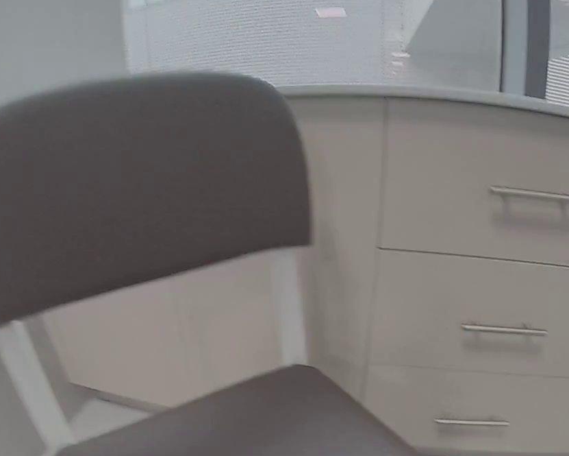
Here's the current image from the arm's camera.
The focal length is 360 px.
Query: Which of the surface at (504, 188) and the surface at (207, 33) is at the greater distance from the camera?
Result: surface at (207, 33)
Query: Tell me the distance from the viewpoint to the surface at (561, 179). Answer in cm. Just the number.
Result: 44.9
Query: Of the two, the surface at (378, 379) and the surface at (65, 23), which is closest to the camera?
Result: surface at (378, 379)
Query: I'd like the distance from the camera to the surface at (342, 53). Answer in cm. Just the number.
Result: 98.1
Query: Distance between the surface at (207, 33) and the surface at (504, 188) please
Answer in cm. Just the number.
Result: 95.7
Query: Compute the depth of the surface at (452, 27) in camera coordinates. Answer in cm. Just the number.
Result: 88.2
